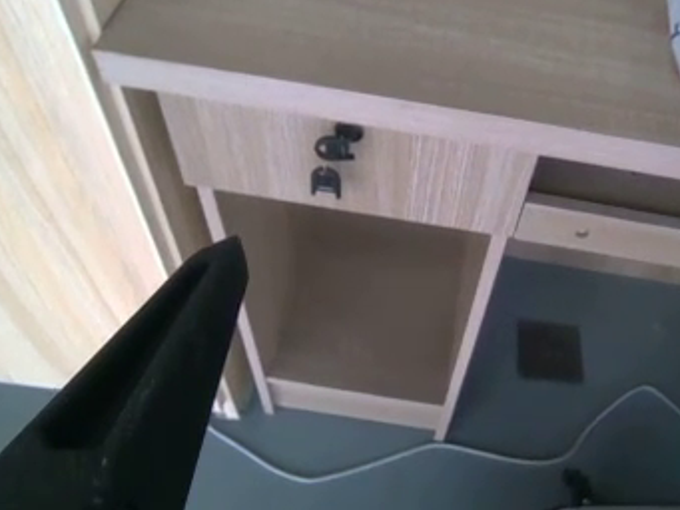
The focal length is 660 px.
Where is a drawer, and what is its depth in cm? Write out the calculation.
Pixel: (425, 180)
Opposite edges: (171, 139), (524, 195)
Size in pixels = √((524 - 171)² + (195 - 139)²) = 357 px
Physical size ≈ 28.6 cm
Distance from the camera = focal length × physical size / size in pixels = 660 × 28.6 / 357 = 52.9 cm
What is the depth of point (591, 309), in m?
1.193
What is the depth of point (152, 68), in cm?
45.0
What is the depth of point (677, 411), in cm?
109.4
